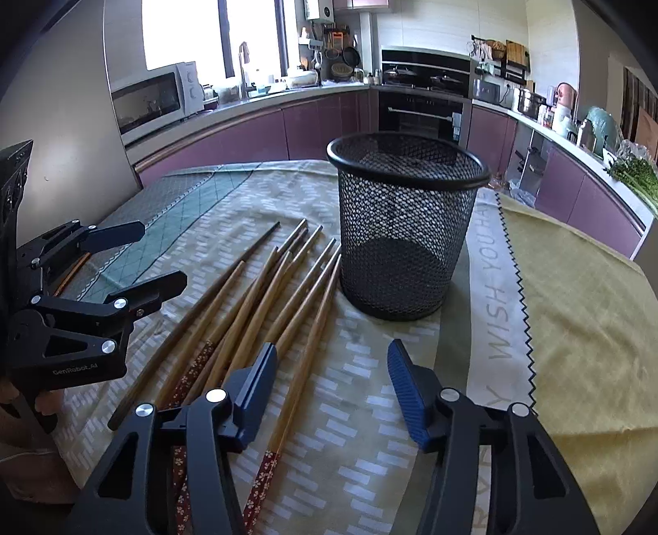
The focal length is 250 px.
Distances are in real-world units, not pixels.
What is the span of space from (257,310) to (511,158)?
6.976 feet

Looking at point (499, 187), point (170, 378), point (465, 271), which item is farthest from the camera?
point (499, 187)

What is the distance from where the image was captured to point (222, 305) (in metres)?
0.174

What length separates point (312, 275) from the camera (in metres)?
0.185

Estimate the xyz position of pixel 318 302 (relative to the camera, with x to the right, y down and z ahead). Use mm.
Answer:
(-7, 24, 169)

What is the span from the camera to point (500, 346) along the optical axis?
13.1 centimetres

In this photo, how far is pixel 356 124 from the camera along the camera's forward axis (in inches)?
73.65

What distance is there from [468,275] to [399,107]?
2.241 meters

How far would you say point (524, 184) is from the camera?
1206mm

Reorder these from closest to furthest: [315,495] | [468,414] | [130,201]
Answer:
[468,414]
[315,495]
[130,201]

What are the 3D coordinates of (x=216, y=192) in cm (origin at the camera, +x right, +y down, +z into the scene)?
(-15.8, -10.9, 32.2)

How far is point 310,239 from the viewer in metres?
0.215

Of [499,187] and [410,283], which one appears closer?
[410,283]

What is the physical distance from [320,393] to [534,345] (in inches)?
5.84

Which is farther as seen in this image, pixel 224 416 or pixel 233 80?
pixel 233 80

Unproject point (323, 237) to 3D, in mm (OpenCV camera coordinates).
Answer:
(-5, -26, 222)

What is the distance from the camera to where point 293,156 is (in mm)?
1152

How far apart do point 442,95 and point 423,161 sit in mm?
2197

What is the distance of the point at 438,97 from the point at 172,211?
221.2 cm

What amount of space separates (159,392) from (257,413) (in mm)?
94

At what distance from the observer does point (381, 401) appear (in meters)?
0.113

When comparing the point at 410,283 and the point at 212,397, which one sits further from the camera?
the point at 410,283

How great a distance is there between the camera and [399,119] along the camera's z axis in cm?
192.0
